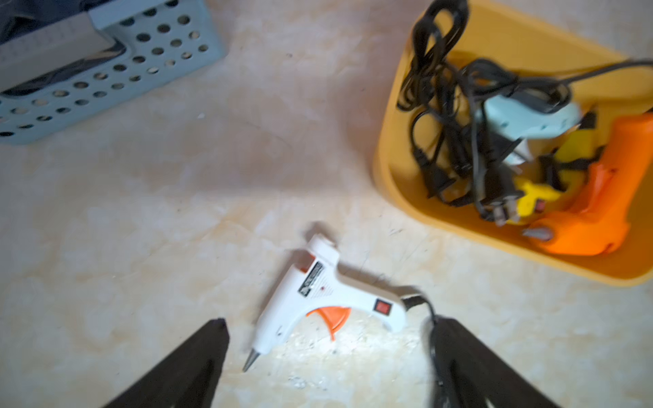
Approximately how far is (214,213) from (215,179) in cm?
2.9

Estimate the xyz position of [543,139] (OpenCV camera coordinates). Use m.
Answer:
(0.211, -0.057, 0.227)

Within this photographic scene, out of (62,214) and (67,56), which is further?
(62,214)

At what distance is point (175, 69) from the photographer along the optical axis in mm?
195

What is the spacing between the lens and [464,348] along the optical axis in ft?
0.25

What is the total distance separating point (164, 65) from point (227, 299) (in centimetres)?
19.3

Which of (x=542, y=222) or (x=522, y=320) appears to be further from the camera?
(x=522, y=320)

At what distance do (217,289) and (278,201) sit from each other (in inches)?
3.66

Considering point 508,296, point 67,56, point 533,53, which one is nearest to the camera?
point 67,56

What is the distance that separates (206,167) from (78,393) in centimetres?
21.0

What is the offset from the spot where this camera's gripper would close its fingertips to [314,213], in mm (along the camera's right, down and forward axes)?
(-15, -40, 123)

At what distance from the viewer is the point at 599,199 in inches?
6.90

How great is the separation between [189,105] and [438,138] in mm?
238

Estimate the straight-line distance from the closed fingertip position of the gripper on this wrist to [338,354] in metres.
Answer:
0.15

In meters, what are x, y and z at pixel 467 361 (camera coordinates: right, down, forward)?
(0.045, 0.049, 0.075)

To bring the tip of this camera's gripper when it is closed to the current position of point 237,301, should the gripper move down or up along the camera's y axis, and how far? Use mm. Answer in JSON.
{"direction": "down", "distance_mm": 35}

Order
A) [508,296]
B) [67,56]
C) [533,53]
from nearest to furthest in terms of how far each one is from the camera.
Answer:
[67,56] < [533,53] < [508,296]

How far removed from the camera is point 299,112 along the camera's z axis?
219 mm

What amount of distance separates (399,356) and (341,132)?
21.0cm

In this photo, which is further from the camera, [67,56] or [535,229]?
[535,229]

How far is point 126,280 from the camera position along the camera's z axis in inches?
7.92

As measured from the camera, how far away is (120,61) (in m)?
0.16

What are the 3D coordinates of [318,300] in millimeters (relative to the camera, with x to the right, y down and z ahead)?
(-9, 79, 197)

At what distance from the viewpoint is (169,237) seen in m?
0.20

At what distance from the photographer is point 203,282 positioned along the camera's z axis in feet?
0.68

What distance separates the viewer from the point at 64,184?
19.9cm

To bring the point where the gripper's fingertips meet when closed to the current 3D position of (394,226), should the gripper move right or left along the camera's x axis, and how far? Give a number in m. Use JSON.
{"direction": "right", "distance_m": 0.063}
